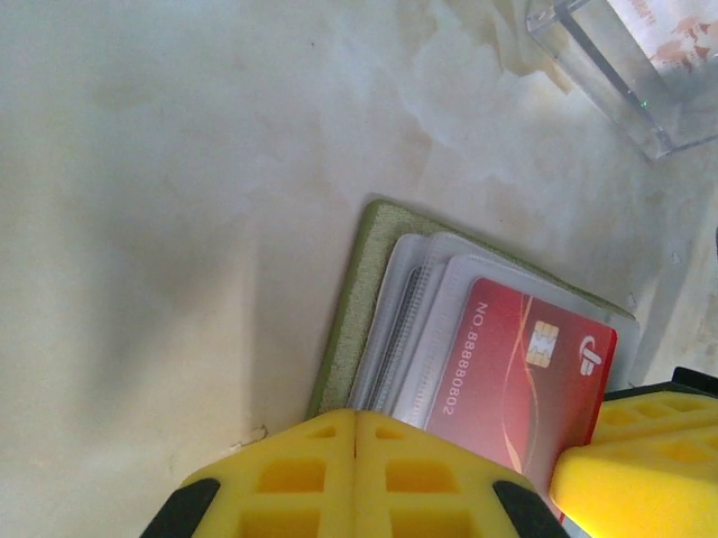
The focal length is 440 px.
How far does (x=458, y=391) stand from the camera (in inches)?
3.93

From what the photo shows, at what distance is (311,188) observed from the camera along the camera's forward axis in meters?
0.087

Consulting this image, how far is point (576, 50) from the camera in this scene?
13.7 centimetres

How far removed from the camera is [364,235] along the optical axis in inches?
3.75

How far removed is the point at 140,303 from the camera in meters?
0.071

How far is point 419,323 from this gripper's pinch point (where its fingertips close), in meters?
0.027

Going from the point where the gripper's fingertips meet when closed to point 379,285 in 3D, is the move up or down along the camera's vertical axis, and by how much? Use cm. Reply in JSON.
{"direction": "up", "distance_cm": 3.1}

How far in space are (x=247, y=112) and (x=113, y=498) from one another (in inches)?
2.72

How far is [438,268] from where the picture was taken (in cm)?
9.8

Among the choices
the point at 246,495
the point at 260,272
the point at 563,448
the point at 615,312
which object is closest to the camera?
the point at 246,495

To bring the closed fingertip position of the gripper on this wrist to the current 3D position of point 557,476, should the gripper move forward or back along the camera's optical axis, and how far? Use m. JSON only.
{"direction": "forward", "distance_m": 0.022}

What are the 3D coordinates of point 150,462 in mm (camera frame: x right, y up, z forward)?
(-35, -33, 75)

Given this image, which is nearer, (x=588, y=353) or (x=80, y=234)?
(x=80, y=234)

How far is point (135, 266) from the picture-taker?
0.070 meters

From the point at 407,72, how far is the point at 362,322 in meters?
0.056

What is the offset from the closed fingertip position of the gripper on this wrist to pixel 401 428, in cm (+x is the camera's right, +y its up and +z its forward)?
(0.8, 0.5, -1.2)

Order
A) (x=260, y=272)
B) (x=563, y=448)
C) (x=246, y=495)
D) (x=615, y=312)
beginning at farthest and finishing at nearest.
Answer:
1. (x=615, y=312)
2. (x=563, y=448)
3. (x=260, y=272)
4. (x=246, y=495)

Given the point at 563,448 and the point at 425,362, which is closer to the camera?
the point at 425,362

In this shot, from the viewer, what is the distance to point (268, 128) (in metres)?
0.080

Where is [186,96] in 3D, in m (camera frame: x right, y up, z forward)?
(-0.027, 0.028, 0.071)

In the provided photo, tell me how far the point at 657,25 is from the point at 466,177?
91mm

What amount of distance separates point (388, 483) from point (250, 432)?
0.030 m

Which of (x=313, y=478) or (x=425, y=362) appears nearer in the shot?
(x=313, y=478)

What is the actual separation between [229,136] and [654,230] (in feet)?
0.655

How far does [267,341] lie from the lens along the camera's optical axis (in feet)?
0.282

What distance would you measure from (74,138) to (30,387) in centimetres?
3.7

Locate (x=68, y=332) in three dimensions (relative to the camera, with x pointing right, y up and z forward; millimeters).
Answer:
(-42, -9, 65)
